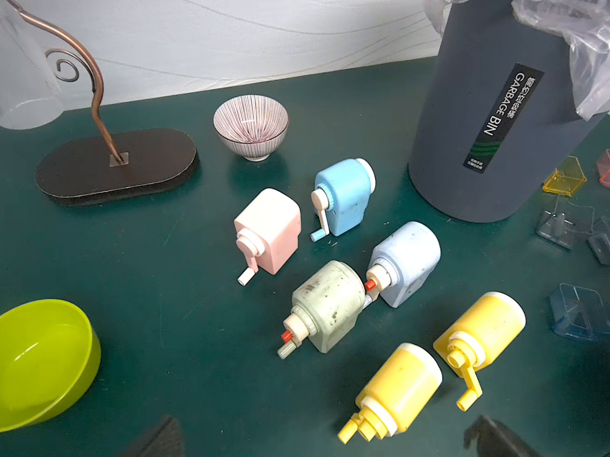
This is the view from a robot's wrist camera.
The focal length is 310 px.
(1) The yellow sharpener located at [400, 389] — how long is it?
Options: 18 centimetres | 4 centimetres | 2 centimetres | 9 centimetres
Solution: 9 centimetres
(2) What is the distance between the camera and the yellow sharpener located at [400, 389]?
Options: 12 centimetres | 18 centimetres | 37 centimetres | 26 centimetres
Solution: 26 centimetres
